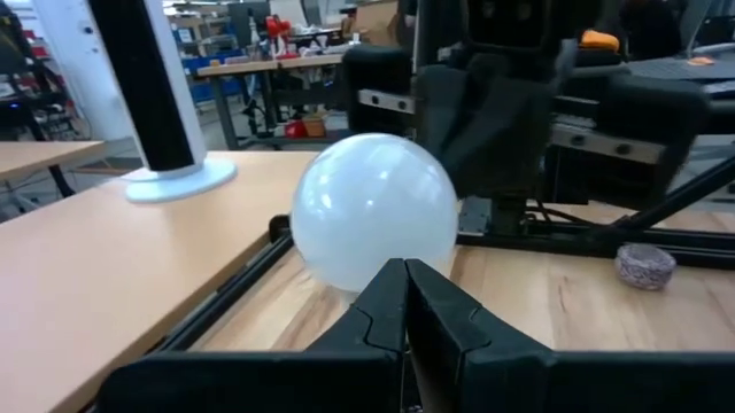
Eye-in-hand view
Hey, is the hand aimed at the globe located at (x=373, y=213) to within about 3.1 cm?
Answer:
yes
